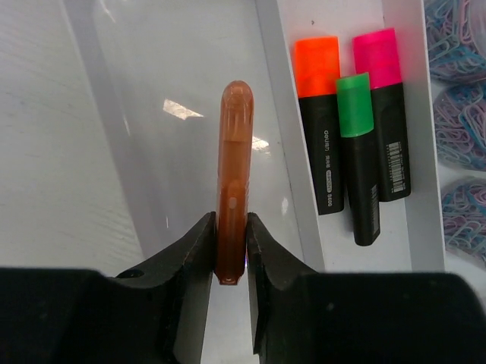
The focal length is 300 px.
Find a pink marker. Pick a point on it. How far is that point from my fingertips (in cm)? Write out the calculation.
Where the fingertips would meet: pixel (230, 219), depth ≈ 14.9 cm
Pink marker: pixel (375, 48), depth ≈ 17.3 cm
Ahead = object depth - fingertip depth = 17.3 - 14.9 = 2.4 cm
Right of the fingertips ≈ 8.4 cm
Down from the fingertips ≈ -9.7 cm
Total distance = sqrt(ahead^2 + right^2 + down^2) = sqrt(2.4^2 + 8.4^2 + (-9.7)^2) = 13.1 cm
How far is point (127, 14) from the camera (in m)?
0.164
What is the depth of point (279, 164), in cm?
19.2
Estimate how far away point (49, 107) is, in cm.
16.8
